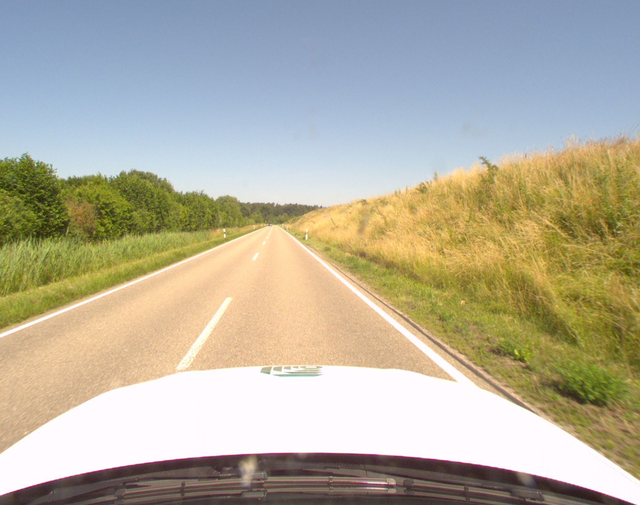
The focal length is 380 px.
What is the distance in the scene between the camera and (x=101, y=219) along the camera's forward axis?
25.3 meters

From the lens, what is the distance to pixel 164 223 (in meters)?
39.3

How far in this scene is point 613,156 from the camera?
1240 cm

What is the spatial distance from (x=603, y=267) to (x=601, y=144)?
9.54 metres

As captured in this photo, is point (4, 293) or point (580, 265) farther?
point (4, 293)

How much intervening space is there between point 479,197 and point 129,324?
602 inches

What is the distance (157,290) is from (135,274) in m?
2.77

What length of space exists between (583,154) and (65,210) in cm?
2400

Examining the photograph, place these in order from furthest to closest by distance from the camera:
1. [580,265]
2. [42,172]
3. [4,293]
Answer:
[42,172]
[4,293]
[580,265]

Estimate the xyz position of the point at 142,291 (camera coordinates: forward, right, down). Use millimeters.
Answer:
(8557, -4166, 892)

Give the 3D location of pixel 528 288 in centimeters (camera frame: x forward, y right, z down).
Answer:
(706, 355, 58)

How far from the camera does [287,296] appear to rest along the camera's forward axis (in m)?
8.03

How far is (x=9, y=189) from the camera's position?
17052 millimetres

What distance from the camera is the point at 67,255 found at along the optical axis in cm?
1088

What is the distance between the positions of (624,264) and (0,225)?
2057cm

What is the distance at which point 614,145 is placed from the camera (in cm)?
1289

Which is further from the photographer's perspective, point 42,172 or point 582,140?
point 42,172

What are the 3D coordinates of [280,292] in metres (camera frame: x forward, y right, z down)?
(8.45, -0.93, 0.86)

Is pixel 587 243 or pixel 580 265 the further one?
pixel 587 243

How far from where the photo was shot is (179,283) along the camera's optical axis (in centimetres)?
964

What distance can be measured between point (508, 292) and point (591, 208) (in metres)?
3.72

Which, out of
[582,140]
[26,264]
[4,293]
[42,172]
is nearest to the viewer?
[4,293]

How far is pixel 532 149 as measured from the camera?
56.1ft
